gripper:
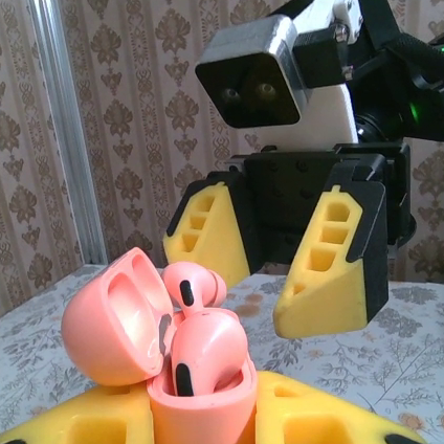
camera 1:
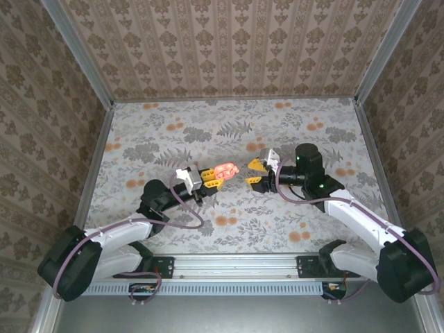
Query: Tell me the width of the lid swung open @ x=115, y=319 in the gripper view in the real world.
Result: I'd say 2.1 centimeters.
